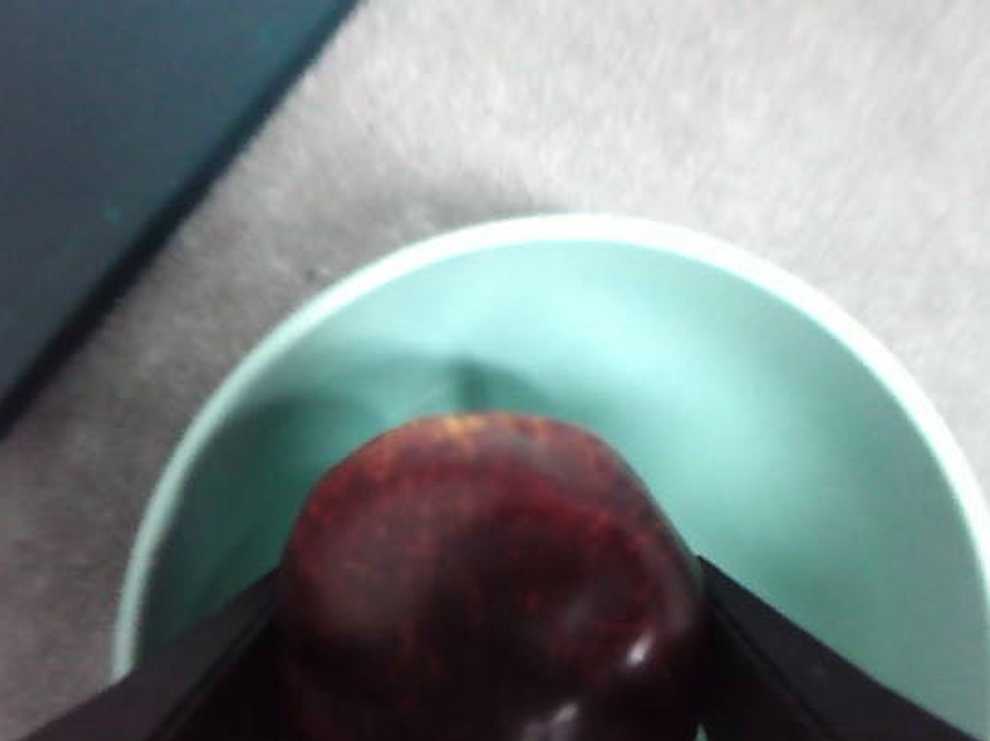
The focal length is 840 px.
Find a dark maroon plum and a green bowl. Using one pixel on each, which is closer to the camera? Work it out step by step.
Dark maroon plum: pixel (493, 605), depth ~ 9.2 cm
Green bowl: pixel (784, 439), depth ~ 14.7 cm
Depths: 9.2 < 14.7
Answer: dark maroon plum
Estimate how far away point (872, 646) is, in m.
0.140
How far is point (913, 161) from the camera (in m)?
0.190
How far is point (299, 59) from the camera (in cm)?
18.1
